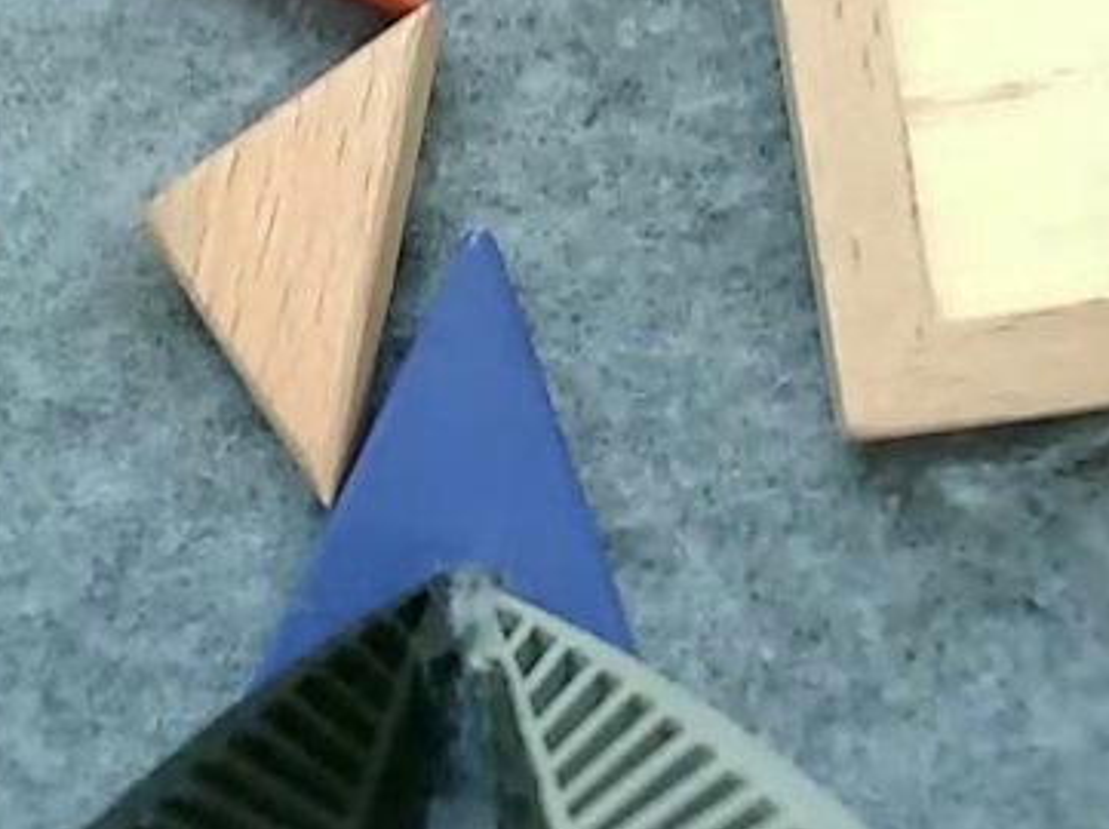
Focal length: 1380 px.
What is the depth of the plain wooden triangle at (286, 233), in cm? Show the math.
Real size ≈ 2.4 cm
Edges: (151, 203), (397, 258)
Apparent size = sqrt((397 - 151)^2 + (258 - 203)^2) = 252 px
Distance from the camera = focal length * real size / apparent size = 1380 * 2.4 / 252 = 13.1 cm
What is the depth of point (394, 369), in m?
0.14
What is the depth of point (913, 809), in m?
0.13
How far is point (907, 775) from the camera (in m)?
0.13
